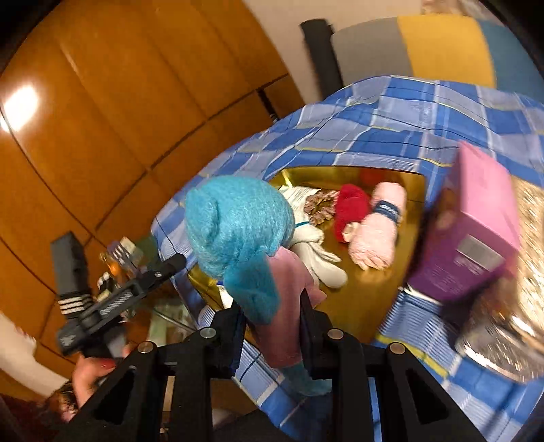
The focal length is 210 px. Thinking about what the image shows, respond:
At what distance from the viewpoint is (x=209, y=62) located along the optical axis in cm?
78.7

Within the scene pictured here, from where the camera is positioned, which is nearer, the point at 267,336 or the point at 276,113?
the point at 267,336

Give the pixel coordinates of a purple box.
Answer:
(472,231)

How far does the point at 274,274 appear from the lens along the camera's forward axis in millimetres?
98

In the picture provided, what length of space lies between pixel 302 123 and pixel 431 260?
28.58 inches

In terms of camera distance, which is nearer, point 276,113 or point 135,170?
point 135,170

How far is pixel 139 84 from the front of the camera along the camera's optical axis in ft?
2.008

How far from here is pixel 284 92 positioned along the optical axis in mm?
1157

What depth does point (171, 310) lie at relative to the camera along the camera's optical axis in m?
0.803

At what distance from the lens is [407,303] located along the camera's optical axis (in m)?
0.179

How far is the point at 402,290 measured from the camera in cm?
19.1

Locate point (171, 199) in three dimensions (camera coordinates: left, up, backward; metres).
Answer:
(0.425, 0.163, -0.816)

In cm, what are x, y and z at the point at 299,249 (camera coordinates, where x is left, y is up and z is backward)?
(-3.4, -1.4, -25.0)

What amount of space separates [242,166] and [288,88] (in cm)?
98.0

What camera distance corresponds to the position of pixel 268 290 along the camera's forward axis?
9.3 centimetres

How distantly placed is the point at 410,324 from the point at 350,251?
108 millimetres

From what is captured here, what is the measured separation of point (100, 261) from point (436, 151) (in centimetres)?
121.0

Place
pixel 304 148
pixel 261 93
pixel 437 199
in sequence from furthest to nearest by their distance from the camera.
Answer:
pixel 261 93 > pixel 304 148 > pixel 437 199

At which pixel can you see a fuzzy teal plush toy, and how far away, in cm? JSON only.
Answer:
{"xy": [237, 224], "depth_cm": 9.5}
